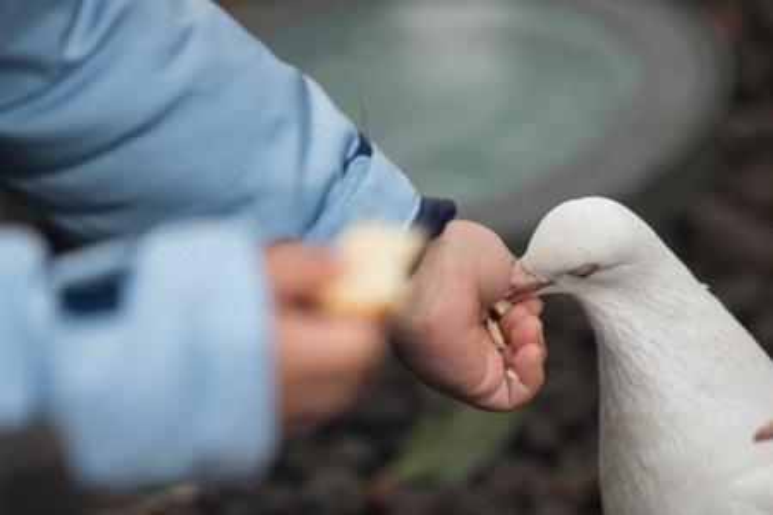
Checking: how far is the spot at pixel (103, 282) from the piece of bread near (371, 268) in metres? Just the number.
0.100
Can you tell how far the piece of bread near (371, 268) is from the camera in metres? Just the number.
0.859
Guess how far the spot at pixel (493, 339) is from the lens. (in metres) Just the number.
1.059
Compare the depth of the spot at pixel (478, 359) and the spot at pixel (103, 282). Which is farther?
spot at pixel (478, 359)
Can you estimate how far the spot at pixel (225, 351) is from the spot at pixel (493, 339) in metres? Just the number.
0.282
